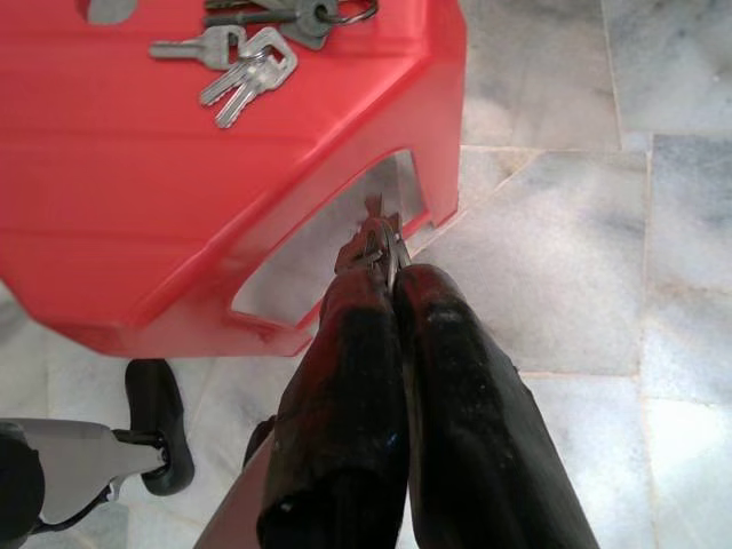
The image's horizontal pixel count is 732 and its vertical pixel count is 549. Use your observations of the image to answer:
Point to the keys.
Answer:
(253, 50)

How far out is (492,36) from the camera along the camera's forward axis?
0.67 meters

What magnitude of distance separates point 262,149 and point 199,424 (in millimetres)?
562

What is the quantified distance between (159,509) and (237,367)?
0.762ft

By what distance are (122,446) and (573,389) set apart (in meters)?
0.56

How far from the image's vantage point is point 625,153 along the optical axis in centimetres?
64.6

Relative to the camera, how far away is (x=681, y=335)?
0.62 m

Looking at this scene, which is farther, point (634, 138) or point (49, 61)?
point (634, 138)

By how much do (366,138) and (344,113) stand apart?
0.68 inches

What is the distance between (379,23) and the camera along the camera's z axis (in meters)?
0.21

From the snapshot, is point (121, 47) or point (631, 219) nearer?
point (121, 47)

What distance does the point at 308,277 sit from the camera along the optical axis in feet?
2.17

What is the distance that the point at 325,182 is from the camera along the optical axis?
0.23 metres

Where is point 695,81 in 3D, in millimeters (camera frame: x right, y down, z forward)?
(469, -268, 647)

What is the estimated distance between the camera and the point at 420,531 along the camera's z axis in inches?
2.44

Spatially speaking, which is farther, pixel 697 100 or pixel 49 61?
pixel 697 100

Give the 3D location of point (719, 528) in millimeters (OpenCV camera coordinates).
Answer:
(465, 337, 604)

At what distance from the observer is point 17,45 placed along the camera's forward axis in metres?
0.23
